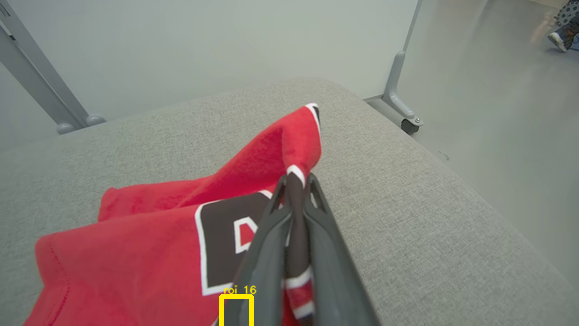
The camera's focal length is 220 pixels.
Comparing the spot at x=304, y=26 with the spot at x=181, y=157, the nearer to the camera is the spot at x=181, y=157.
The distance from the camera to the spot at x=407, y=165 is 0.235 m.
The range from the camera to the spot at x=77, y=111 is 0.530 m.
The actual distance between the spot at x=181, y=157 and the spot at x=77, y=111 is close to 0.518 m.
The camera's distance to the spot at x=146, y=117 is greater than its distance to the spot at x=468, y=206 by 0.082 m.
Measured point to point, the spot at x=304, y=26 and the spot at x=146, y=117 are 0.507 m apart.
